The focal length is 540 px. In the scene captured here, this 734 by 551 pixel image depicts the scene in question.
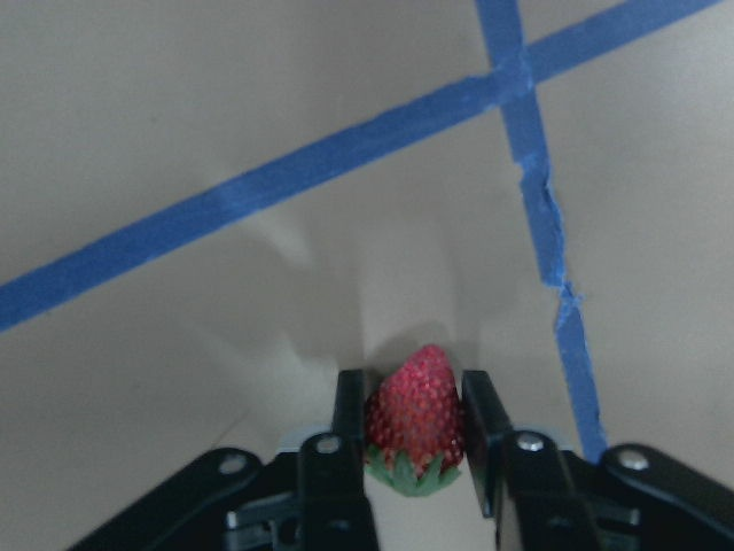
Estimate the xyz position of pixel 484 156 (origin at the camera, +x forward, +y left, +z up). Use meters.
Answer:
(0.137, -0.028, 0.030)

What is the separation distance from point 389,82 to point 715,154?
100mm

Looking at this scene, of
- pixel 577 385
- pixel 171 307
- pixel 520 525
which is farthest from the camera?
pixel 577 385

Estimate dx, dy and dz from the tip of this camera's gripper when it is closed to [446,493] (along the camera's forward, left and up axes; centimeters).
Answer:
(2.6, -1.3, -3.7)

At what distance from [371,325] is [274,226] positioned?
3.9 cm

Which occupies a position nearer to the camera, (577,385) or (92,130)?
(92,130)

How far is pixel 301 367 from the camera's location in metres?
0.150

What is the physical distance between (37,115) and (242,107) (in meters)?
0.041

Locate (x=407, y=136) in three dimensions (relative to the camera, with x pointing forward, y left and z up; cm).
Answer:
(13.0, -0.8, 3.3)

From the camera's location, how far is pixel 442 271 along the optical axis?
0.148 meters

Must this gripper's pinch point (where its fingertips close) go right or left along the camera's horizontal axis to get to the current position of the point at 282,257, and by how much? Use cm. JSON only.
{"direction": "left", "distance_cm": 3.5}

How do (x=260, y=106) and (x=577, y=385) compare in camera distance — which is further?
(x=577, y=385)

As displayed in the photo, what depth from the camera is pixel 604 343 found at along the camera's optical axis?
0.573 ft

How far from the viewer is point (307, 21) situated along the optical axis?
0.374ft

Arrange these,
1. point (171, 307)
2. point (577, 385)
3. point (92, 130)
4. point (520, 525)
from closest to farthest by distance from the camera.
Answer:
point (520, 525) → point (92, 130) → point (171, 307) → point (577, 385)

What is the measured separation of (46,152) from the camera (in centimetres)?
11.2

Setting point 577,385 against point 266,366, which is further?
point 577,385

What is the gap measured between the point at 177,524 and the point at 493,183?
4.13 inches

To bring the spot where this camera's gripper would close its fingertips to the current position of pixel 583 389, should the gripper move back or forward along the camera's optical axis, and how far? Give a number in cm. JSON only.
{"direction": "forward", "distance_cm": 2.2}

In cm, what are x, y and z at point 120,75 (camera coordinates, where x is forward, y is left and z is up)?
(11.0, 5.2, 4.1)

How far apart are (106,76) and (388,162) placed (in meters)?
0.063

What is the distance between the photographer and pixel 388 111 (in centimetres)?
12.6

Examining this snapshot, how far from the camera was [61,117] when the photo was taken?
110 millimetres

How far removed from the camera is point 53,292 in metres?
0.125

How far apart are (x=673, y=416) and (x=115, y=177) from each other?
0.201 m

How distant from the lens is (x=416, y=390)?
0.468ft

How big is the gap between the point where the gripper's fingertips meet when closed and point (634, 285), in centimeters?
7.8
